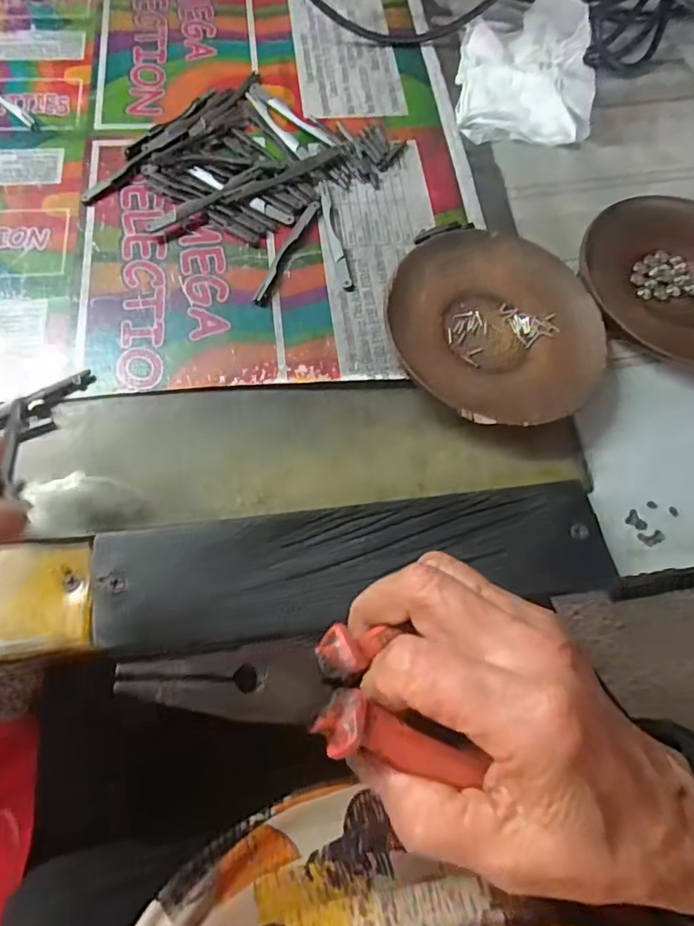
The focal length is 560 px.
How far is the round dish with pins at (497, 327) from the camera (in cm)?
29.9
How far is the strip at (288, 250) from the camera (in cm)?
32.3
